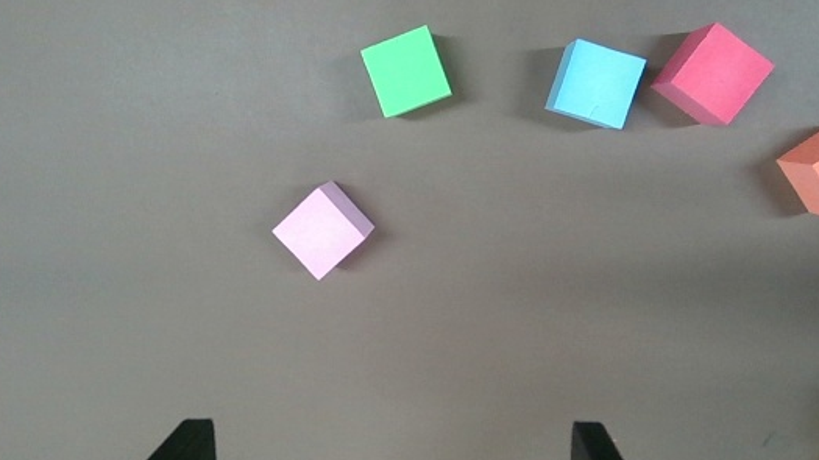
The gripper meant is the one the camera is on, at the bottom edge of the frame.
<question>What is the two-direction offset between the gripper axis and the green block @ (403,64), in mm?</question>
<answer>You'd move 14 millimetres left and 169 millimetres up.</answer>
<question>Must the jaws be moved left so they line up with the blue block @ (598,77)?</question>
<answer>No.</answer>
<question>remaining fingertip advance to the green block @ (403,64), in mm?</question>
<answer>About 360 millimetres along the axis.</answer>
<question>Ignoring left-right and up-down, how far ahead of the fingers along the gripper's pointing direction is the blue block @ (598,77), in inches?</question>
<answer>Roughly 13.9 inches.</answer>
